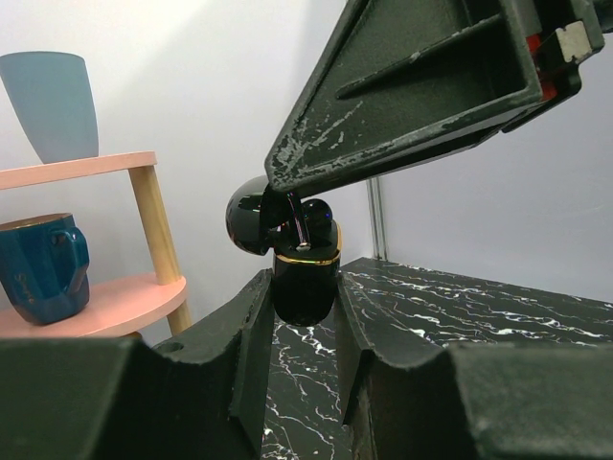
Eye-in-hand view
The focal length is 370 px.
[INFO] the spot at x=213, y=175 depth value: 756 mm
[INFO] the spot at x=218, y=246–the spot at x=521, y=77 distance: 728 mm
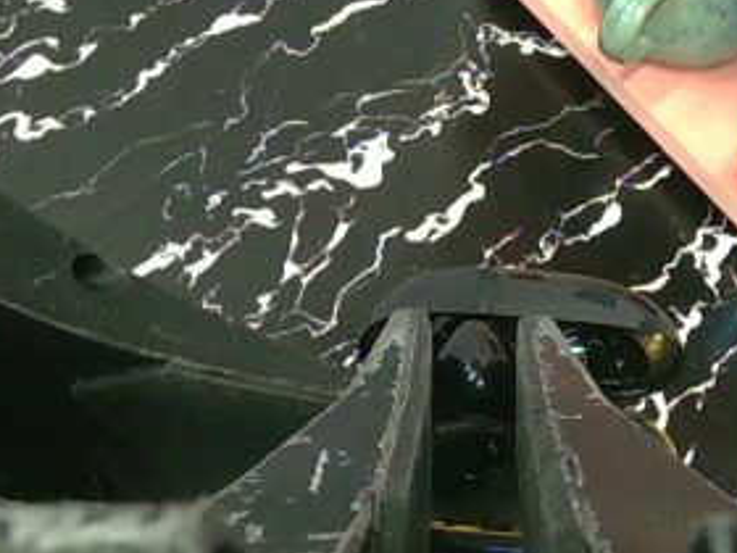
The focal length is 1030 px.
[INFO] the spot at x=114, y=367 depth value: 173 mm
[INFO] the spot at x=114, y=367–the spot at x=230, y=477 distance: 36 mm
